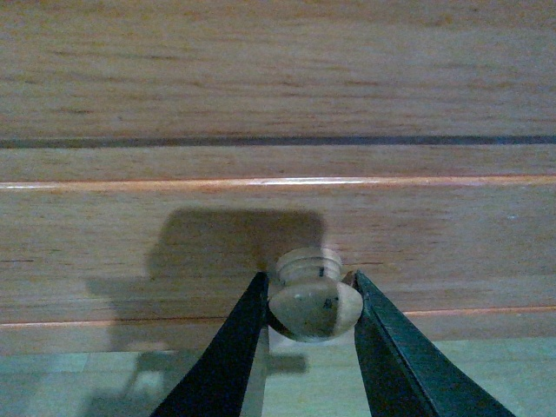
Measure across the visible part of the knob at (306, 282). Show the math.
True size ≈ 2.3 cm
Edge pixels: (293, 250), (330, 338)
Size in pixels = √((330 − 293)² + (338 − 250)²) = 95 px
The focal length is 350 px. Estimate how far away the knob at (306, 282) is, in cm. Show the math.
Distance from the camera = focal length × true size / size in pixels = 350 × 2.3 / 95 = 8.5 cm
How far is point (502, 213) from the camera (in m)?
0.081
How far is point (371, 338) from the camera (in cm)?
8.0
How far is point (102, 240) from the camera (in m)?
0.083
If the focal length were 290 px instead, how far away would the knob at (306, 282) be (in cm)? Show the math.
Distance from the camera = focal length × true size / size in pixels = 290 × 2.3 / 95 = 7.0 cm
